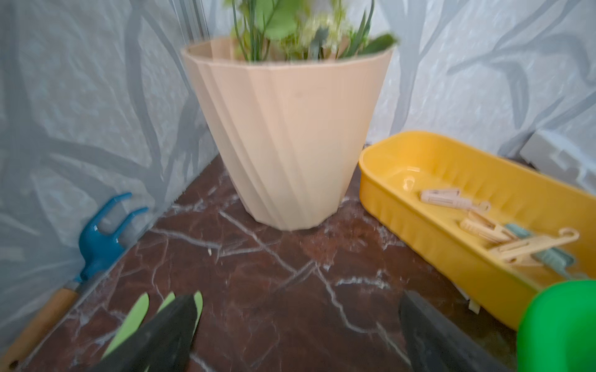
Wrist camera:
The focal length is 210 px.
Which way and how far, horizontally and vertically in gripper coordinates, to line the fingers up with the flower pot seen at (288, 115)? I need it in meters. Left: 0.006 meters, up: 0.062 meters.
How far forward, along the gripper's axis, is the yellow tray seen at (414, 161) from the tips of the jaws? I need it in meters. 0.258 meters.
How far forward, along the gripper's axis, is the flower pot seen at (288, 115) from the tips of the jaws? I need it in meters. 0.095 meters.
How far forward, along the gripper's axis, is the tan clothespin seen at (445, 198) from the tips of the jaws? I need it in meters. 0.184 meters.
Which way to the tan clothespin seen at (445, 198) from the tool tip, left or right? Right.
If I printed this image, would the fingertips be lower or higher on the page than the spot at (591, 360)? Higher.
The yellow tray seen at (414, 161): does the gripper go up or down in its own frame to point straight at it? Down.
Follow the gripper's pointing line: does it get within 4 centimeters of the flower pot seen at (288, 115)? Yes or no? No.
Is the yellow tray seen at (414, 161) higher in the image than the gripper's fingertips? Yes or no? Yes.
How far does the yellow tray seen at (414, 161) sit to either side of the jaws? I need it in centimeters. Right: 19.3 centimeters.
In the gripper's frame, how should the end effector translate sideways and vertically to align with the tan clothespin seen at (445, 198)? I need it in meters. Right: 0.204 meters, down: 0.056 meters.
